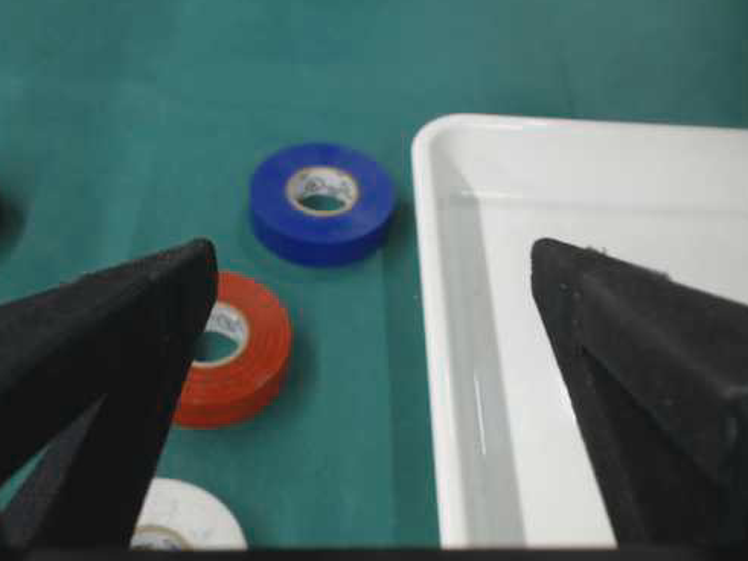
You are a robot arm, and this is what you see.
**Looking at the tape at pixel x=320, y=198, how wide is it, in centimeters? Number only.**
7.0

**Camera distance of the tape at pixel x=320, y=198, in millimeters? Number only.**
512

